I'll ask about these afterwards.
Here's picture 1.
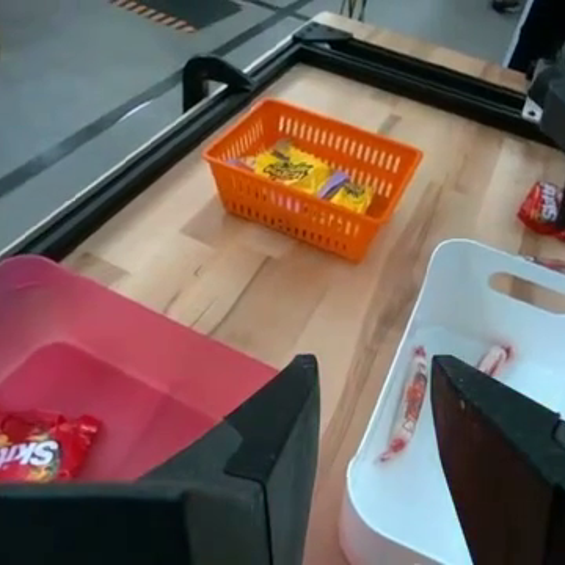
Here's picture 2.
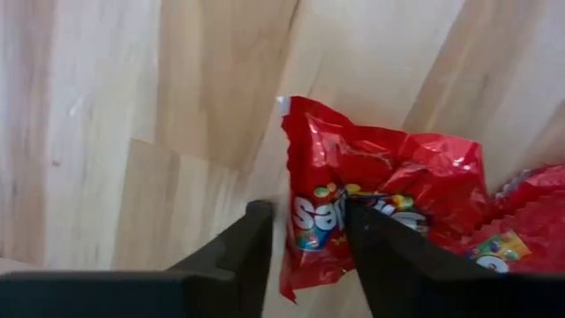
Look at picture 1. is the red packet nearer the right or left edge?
left
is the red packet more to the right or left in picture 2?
right
